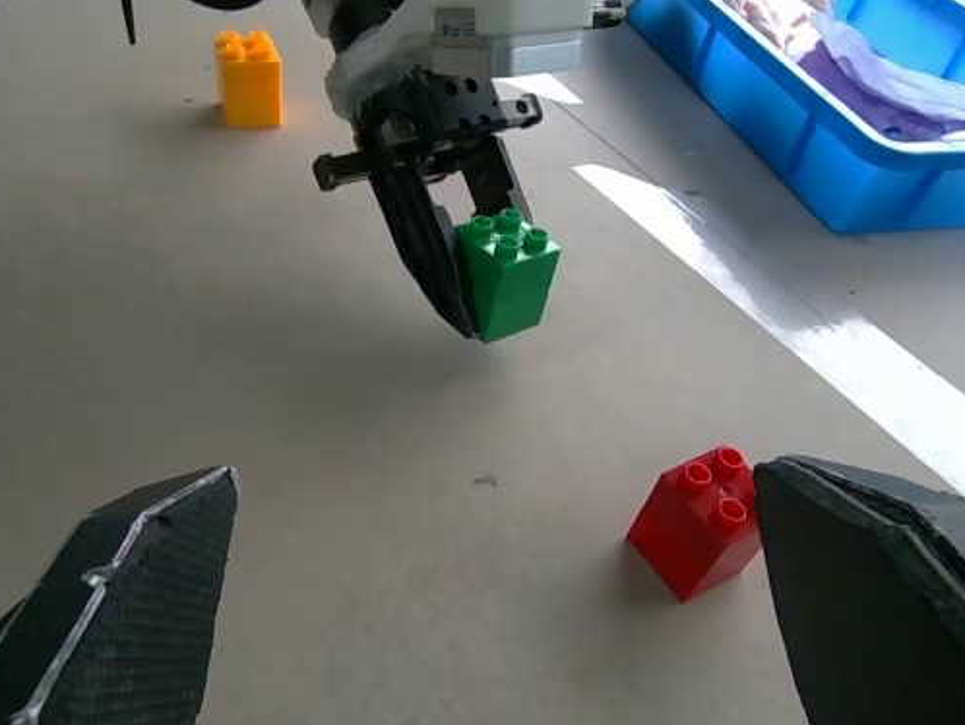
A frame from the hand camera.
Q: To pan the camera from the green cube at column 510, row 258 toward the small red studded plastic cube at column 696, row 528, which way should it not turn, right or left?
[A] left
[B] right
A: [A] left
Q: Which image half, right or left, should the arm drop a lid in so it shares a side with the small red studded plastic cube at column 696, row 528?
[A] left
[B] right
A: [B] right
